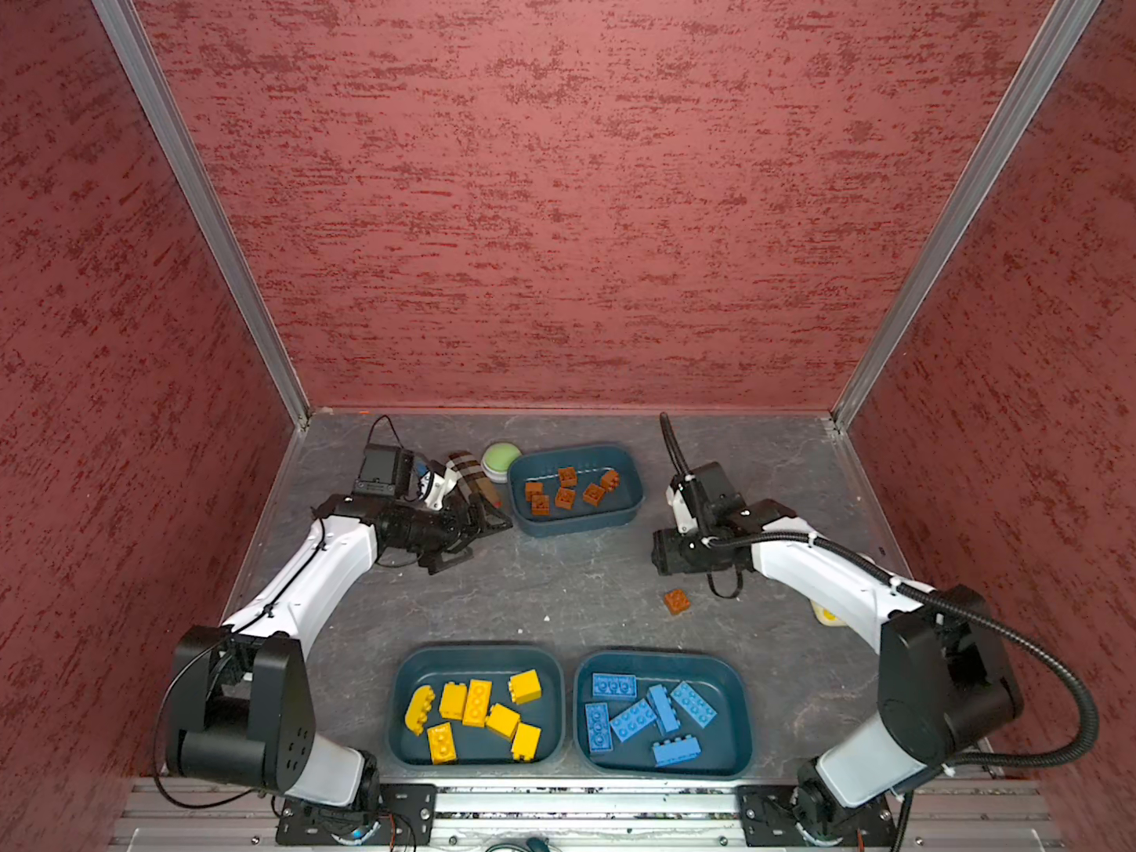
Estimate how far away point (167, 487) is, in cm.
83.9
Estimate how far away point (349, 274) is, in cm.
102.5
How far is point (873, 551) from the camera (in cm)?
105.2
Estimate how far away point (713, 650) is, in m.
0.909
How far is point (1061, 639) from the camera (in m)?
0.747
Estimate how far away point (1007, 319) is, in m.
0.850
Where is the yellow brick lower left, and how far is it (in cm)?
(454, 699), 82.5 cm
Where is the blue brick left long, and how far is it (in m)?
(598, 715), 0.844 m
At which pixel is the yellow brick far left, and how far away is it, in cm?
(417, 711), 81.3 cm
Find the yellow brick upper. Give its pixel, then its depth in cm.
(440, 737), 80.5 cm
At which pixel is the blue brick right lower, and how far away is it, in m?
(685, 694), 0.853 m
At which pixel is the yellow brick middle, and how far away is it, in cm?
(502, 721), 80.9 cm
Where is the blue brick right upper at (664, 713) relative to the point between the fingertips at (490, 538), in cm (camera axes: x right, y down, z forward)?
25.5, 24.7, -4.1
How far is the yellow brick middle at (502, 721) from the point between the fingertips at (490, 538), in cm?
26.1
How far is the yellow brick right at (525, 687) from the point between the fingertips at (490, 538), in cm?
22.6
